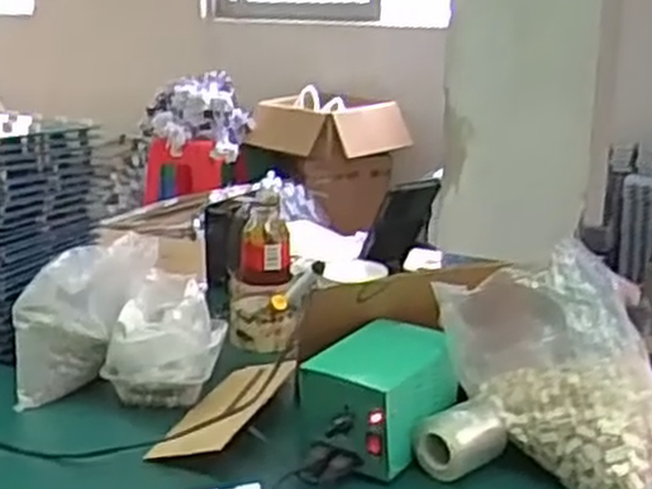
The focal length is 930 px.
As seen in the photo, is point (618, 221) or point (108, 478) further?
point (618, 221)

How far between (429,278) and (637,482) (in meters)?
0.24

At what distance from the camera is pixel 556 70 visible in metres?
1.83

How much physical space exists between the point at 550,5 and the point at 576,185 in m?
0.35

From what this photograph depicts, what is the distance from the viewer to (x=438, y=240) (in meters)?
2.16

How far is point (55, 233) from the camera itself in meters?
1.06

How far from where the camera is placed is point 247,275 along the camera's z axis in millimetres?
1100

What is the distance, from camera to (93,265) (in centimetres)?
92.2

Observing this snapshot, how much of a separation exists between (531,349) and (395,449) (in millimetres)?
167

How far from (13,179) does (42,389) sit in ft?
0.76

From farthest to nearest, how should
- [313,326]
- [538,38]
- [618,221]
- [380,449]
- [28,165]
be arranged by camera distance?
[618,221] → [538,38] → [28,165] → [313,326] → [380,449]

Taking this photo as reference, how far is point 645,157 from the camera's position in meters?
2.57

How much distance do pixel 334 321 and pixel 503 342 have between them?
0.514 feet

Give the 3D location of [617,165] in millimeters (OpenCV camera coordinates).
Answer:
(801, -219, 2613)

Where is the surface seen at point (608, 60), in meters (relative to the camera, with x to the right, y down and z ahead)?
(0.556, -0.364, 1.868)

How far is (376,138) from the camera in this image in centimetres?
297.2

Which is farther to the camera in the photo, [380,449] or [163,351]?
[163,351]

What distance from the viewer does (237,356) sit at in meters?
1.03

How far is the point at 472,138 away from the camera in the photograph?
2.03m

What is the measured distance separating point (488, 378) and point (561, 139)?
111.4 centimetres

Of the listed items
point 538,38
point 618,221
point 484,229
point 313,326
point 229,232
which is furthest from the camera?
point 618,221

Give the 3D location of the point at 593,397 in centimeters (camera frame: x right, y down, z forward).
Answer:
(22.3, 12.8, 79.5)

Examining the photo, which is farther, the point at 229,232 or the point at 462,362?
the point at 229,232
